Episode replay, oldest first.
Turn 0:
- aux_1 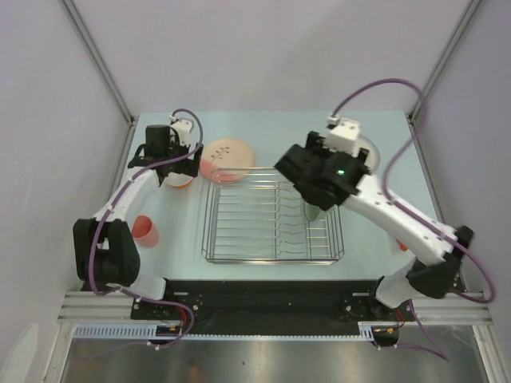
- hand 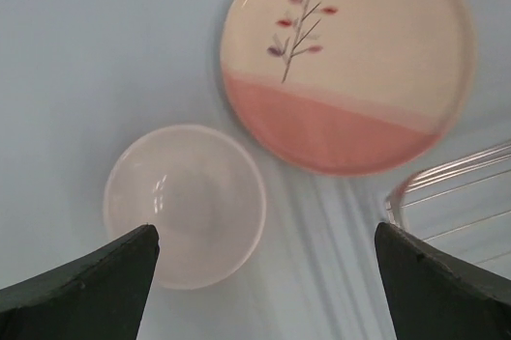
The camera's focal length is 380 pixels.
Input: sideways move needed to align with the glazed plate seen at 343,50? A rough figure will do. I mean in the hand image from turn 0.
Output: Right by 0.07 meters
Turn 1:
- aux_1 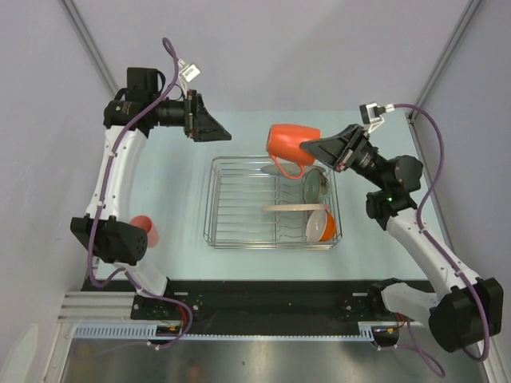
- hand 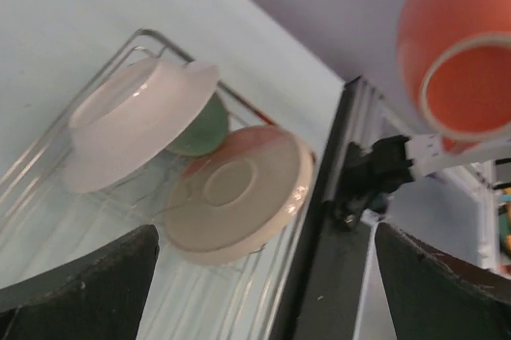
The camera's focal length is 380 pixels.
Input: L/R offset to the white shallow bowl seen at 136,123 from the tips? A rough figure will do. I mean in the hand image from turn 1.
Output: Left by 0.12 meters
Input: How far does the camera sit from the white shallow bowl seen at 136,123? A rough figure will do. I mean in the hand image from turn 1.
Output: 0.36 meters
